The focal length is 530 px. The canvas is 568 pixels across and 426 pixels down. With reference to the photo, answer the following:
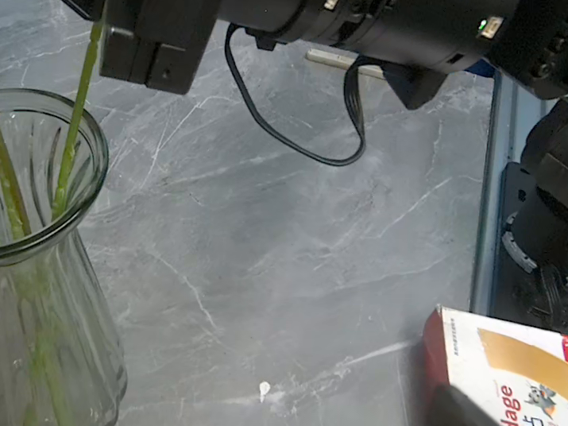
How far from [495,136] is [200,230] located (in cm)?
34.7

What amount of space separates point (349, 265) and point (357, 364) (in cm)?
8.2

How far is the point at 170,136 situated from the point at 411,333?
0.278 m

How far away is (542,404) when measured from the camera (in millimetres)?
399

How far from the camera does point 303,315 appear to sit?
1.495ft

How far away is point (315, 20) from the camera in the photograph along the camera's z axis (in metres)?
0.176

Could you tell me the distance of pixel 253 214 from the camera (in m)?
0.508

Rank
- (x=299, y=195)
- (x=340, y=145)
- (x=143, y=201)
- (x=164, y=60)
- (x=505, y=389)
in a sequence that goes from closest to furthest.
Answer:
(x=164, y=60)
(x=505, y=389)
(x=143, y=201)
(x=299, y=195)
(x=340, y=145)

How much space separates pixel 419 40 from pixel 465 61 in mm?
23

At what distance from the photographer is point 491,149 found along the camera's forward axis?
0.622 meters

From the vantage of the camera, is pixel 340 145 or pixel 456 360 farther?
pixel 340 145

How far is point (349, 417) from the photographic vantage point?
1.358 ft

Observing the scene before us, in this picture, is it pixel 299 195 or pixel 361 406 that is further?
pixel 299 195

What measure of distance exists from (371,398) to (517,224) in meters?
0.196

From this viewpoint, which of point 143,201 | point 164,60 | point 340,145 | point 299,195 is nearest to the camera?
point 164,60

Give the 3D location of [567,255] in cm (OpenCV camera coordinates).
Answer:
(21.3, 2.4, 48.8)

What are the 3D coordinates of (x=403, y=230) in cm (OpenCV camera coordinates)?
(10.2, 1.0, 52.8)

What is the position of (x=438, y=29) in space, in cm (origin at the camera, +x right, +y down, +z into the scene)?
(5.1, -5.9, 19.0)

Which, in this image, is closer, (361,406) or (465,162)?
(361,406)

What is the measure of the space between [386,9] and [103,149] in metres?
0.133

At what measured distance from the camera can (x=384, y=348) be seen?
1.484ft

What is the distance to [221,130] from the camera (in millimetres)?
569

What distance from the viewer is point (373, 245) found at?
511 millimetres
